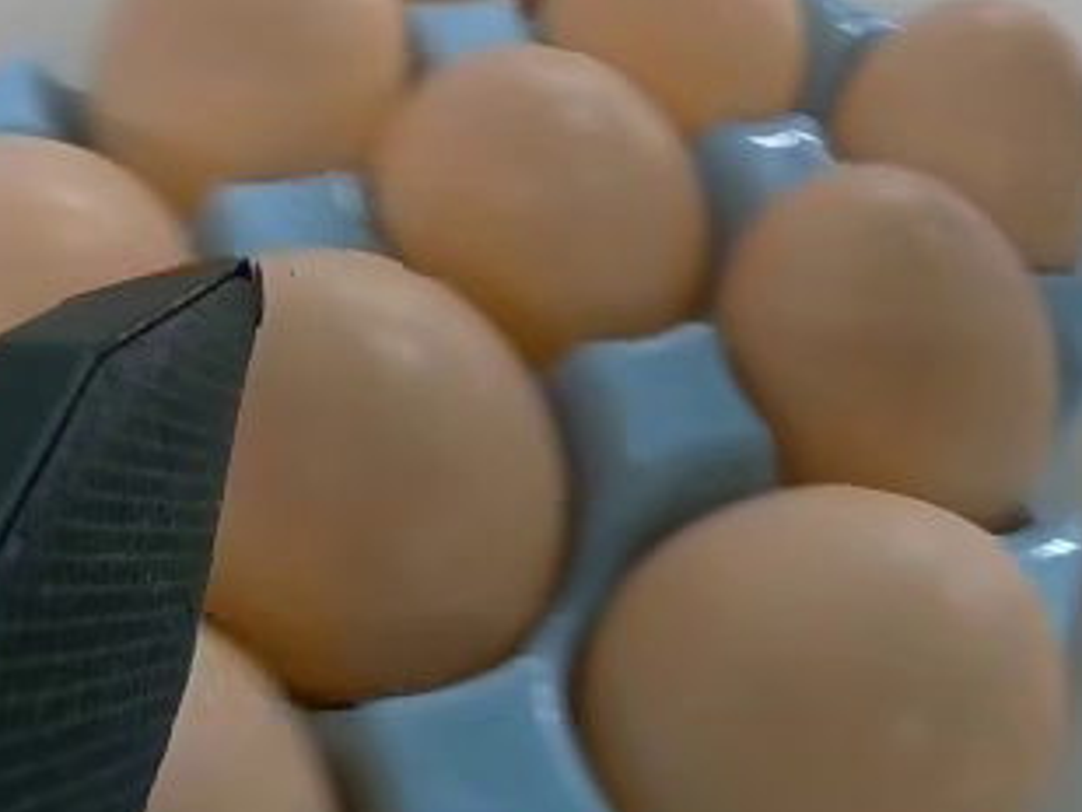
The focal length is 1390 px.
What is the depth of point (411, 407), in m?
0.13
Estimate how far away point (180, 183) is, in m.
0.17
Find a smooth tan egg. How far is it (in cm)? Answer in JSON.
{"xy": [824, 708], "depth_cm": 11.8}
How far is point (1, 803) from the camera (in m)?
0.06
